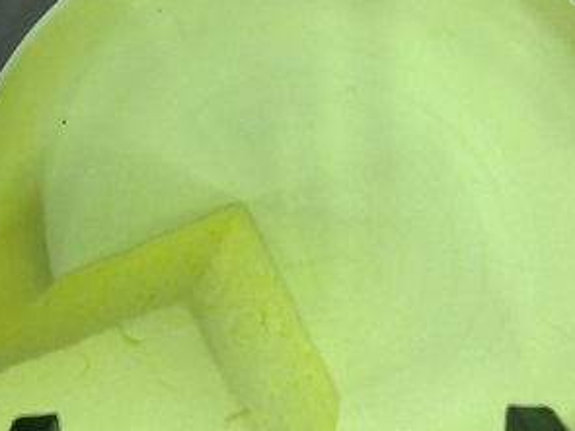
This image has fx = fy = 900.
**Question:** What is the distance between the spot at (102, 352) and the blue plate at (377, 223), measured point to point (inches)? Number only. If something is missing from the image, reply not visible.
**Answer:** not visible

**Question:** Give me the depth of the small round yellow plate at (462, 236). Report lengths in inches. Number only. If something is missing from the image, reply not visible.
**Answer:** 9.2

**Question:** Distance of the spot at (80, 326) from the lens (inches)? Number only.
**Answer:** 7.7

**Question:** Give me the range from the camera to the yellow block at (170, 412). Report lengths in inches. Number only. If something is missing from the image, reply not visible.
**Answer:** 7.3

